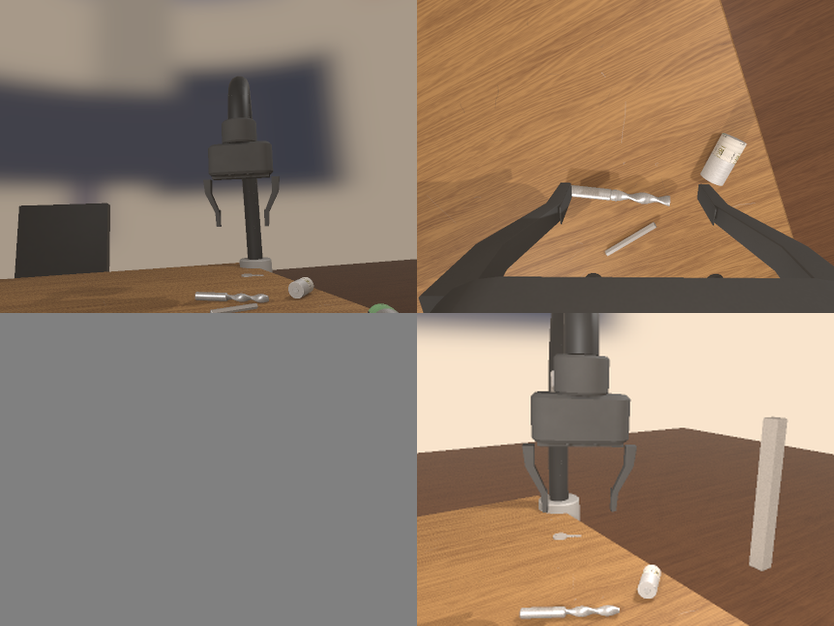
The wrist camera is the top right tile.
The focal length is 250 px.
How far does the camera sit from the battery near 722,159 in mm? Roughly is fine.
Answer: Seen from the camera, the battery near 722,159 lies at a depth of 256 mm.
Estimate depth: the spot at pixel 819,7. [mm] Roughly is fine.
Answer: The camera is separated from the spot at pixel 819,7 by 791 mm.
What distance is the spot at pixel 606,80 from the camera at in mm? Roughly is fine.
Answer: The camera is separated from the spot at pixel 606,80 by 256 mm.
